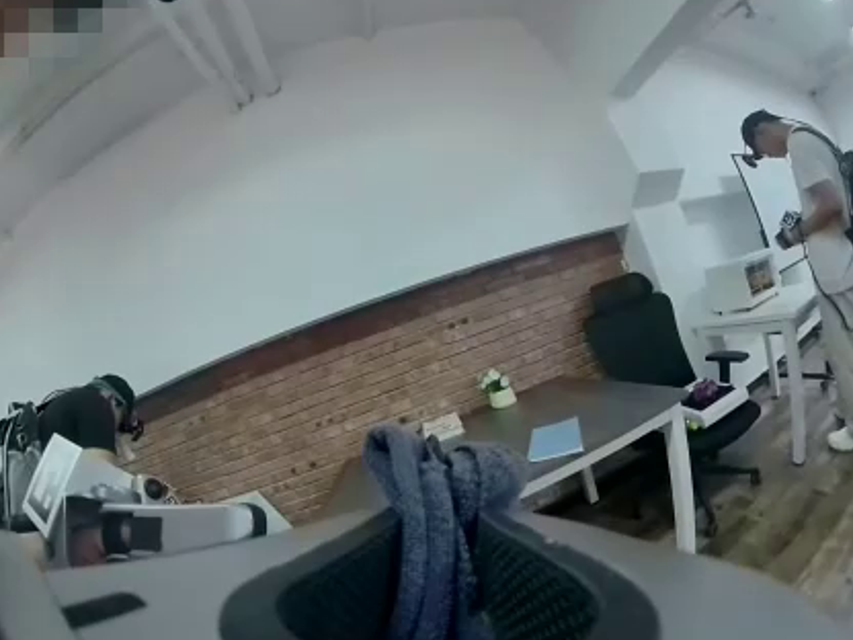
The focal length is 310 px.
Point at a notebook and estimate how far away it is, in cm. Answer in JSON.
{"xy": [556, 442], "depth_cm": 82.1}
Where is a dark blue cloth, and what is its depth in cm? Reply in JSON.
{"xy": [433, 548], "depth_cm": 9.5}
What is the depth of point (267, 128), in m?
1.261
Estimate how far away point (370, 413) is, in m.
1.474
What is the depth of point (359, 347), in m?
1.468
